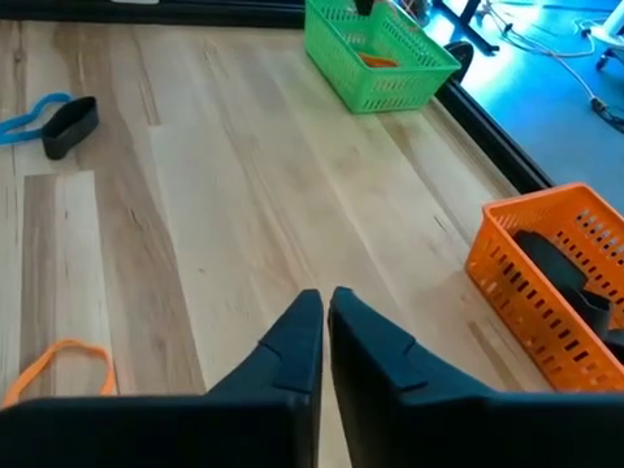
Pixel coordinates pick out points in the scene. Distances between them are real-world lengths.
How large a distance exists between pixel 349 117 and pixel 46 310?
12.16 inches

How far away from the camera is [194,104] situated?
1.223ft

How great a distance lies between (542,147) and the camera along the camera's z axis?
218.1 centimetres

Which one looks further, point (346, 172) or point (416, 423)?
point (346, 172)

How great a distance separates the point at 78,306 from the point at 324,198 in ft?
0.624

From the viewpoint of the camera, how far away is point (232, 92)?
1.305 feet

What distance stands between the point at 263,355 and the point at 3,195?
0.282m

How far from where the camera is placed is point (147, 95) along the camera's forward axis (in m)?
0.367

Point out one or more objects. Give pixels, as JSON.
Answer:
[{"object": "red-orange basket", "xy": [594, 293]}]

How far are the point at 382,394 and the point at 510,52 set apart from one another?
334.5 cm

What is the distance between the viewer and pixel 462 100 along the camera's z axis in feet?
1.494

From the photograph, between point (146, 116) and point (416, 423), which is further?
point (146, 116)

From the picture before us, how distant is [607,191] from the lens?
6.766 ft

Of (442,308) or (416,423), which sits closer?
(416,423)

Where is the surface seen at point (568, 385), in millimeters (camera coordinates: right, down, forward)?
(156, 92, 263)

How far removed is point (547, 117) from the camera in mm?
2397

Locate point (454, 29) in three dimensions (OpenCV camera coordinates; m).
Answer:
(0.967, -1.400, 2.917)

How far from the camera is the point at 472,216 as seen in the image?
1.204 feet
